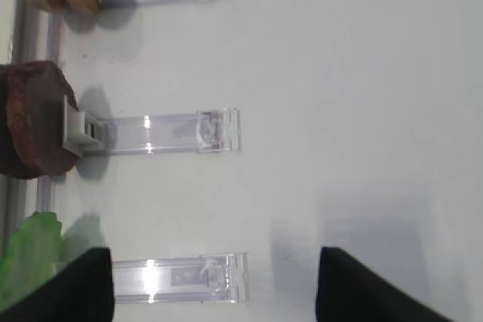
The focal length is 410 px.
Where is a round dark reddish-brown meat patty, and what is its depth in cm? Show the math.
Pixel: (38, 84)
Edges: (40, 61), (42, 174)
Size in the image = √((42 - 40)² + (174 - 61)²) = 113 px
True size ≈ 8.2 cm
Depth = focal length × true size / size in the image = 410 × 8.2 / 113 = 29.8 cm
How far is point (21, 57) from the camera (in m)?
0.386
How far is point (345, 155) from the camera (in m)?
0.343
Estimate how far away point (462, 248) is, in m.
0.322
